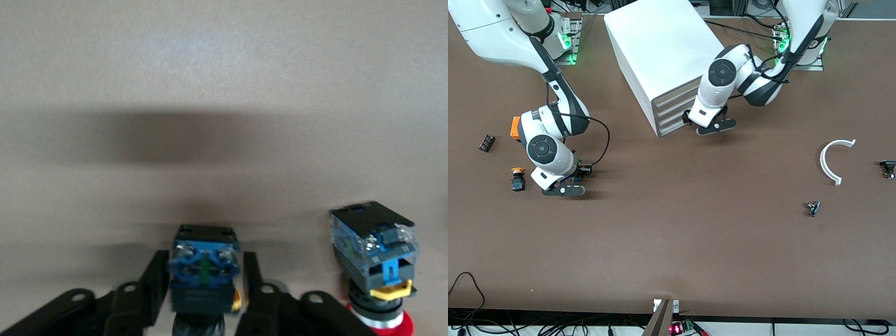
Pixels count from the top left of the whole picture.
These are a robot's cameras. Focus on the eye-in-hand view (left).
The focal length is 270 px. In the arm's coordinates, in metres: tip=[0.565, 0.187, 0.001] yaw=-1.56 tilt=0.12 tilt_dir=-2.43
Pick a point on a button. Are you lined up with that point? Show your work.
Button: at (204, 269)
Spot straight below the gripper: (208, 267)
Gap right in the image ≈ -0.002 m
Gap up in the image ≈ 0.014 m
Image right, in the arm's axes = (cos(yaw), sin(yaw)) = (cos(-1.56), sin(-1.56)) = (0.011, -1.000)
Image up, in the arm's axes = (-sin(yaw), cos(yaw)) = (1.000, 0.011)
Move = gap right × image right + gap up × image up = -0.002 × (0.011, -1.000) + 0.014 × (1.000, 0.011) = (0.014, 0.002) m
Goal = tip + move = (0.565, 0.187) + (0.014, 0.002) = (0.579, 0.189) m
Distance to move = √(0.014² + 0.002²) = 0.014 m
Lined up (within 0.02 m)? 0.014 < 0.02, so yes
